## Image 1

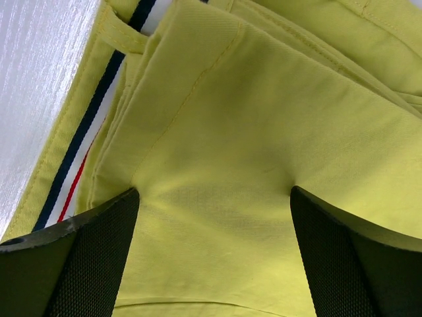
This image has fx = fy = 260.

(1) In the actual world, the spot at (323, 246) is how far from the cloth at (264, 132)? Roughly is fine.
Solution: Approximately 6 centimetres.
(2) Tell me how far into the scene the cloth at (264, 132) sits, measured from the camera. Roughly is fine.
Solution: 14 centimetres, roughly.
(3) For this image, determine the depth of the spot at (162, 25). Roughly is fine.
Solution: The camera is 11 centimetres from the spot at (162, 25).
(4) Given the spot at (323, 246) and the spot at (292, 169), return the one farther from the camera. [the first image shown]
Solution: It's the spot at (292, 169).
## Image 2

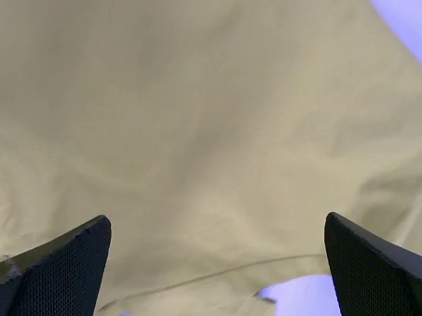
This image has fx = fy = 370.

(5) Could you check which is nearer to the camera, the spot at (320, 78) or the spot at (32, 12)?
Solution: The spot at (32, 12).
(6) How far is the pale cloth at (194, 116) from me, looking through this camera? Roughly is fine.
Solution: About 25 centimetres.
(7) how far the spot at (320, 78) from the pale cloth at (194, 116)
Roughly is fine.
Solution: Best guess: 11 centimetres.
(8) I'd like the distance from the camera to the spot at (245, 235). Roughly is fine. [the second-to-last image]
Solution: Approximately 17 centimetres.
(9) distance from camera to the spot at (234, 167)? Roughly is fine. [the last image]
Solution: It's roughly 28 centimetres from the lens.
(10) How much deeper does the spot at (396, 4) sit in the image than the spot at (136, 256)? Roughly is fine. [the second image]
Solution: It's 4 centimetres farther away.
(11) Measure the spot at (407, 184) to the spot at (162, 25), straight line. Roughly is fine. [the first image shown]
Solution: approx 18 centimetres
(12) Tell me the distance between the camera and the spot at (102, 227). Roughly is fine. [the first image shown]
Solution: The camera is 10 centimetres from the spot at (102, 227).
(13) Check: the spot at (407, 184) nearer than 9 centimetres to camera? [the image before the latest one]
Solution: No.
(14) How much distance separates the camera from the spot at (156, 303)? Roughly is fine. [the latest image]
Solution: I'd say 28 centimetres.
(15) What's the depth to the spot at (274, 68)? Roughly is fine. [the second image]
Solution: Roughly 27 centimetres.
